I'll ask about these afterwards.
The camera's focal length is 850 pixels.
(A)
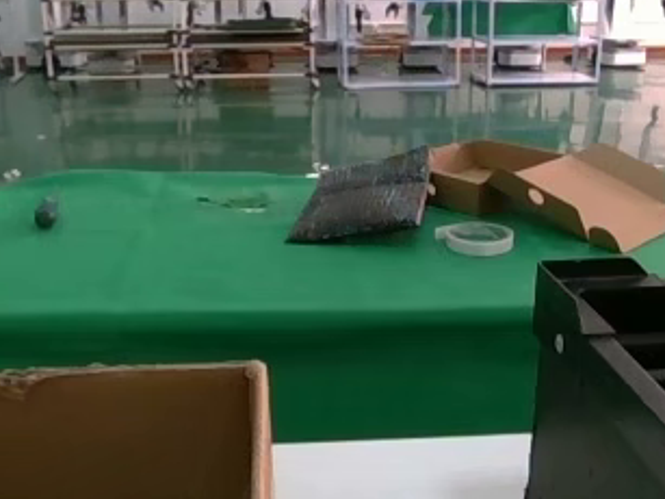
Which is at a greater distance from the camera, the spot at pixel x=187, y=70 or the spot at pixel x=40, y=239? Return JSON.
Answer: {"result": "spot at pixel x=187, y=70"}
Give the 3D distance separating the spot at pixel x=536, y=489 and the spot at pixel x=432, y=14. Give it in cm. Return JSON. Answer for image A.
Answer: {"result_cm": 664.2}
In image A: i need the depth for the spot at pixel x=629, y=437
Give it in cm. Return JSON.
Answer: {"result_cm": 38.9}
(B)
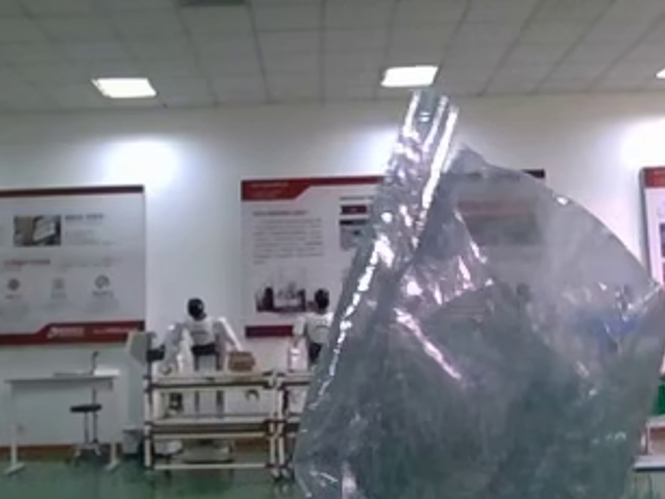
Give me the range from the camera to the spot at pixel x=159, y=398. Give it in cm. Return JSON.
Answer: {"result_cm": 777.7}
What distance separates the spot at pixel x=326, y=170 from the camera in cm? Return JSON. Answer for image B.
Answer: {"result_cm": 900.7}
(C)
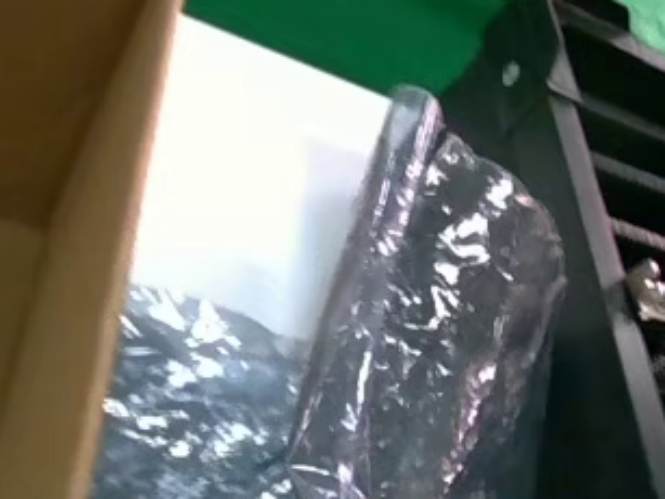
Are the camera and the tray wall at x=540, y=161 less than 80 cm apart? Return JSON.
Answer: {"result": true}
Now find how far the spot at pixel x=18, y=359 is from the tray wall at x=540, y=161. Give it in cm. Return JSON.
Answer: {"result_cm": 22.4}
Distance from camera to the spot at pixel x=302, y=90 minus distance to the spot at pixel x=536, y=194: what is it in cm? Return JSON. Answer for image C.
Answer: {"result_cm": 18.1}
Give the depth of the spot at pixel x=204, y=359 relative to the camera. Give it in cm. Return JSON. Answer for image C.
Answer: {"result_cm": 36.3}
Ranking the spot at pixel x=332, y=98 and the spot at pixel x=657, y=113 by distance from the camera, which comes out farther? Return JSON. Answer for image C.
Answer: {"result": "spot at pixel x=332, y=98"}
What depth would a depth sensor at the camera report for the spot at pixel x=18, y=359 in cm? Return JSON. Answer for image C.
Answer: {"result_cm": 33.0}
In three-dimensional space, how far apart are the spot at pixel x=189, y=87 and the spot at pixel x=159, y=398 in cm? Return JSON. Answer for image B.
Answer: {"result_cm": 305.1}
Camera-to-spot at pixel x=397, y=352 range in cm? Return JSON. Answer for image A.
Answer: {"result_cm": 91.7}
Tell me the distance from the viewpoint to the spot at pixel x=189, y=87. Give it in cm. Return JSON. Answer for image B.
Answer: {"result_cm": 844.6}
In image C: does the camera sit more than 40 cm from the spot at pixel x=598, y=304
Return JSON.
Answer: {"result": false}
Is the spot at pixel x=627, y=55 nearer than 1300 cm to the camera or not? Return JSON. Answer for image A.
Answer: {"result": true}
